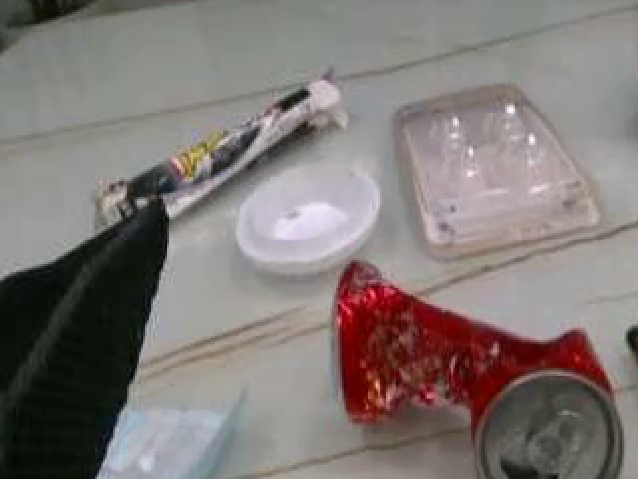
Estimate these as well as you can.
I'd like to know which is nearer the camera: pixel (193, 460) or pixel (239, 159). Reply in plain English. Of pixel (193, 460) and pixel (239, 159), the lower depth value goes to pixel (193, 460).
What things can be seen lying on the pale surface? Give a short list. crushed red can, white round dish, clear tray, long printed wrapper, light blue item
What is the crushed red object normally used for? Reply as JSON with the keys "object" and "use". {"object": "can", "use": "holding a drink"}
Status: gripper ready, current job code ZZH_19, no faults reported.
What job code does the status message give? ZZH_19
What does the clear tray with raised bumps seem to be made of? clear plastic
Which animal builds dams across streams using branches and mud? the beaver
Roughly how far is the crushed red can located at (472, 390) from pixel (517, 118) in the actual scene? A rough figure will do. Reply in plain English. The real-world distance between the crushed red can located at (472, 390) and pixel (517, 118) is approximately 27 cm.
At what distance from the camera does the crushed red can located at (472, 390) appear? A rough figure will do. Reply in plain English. The crushed red can located at (472, 390) is at a depth of 25 cm.
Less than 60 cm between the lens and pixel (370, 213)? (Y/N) Y
